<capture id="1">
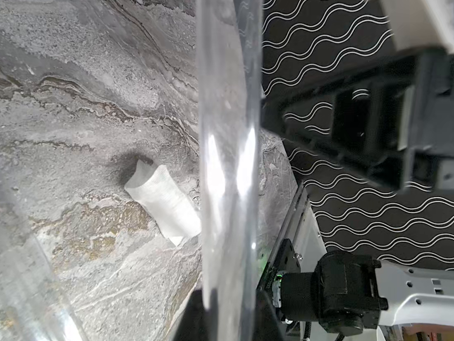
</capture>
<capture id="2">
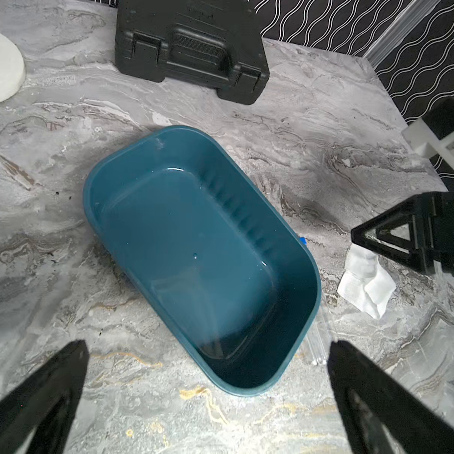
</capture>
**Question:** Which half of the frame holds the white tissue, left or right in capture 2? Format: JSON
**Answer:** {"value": "right"}

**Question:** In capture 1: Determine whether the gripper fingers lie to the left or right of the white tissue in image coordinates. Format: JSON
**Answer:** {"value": "right"}

